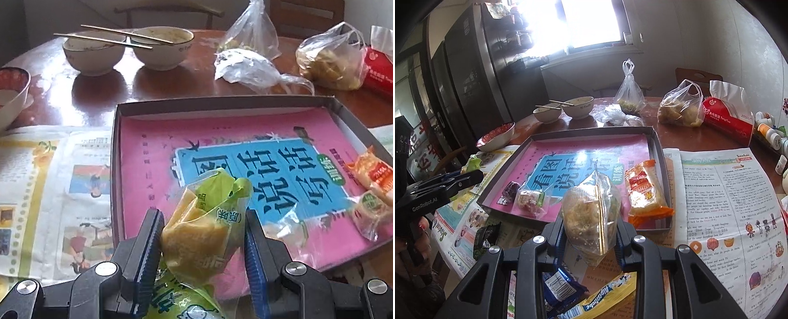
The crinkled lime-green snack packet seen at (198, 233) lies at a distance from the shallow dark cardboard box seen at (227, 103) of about 9.9in.
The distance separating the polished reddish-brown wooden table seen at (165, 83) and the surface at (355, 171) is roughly 12.2in.
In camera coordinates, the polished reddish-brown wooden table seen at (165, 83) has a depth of 16.8in.
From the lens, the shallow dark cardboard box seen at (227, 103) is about 12.9in away.
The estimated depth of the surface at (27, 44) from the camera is 40.3in.
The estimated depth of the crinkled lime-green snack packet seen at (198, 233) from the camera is 3.9in.
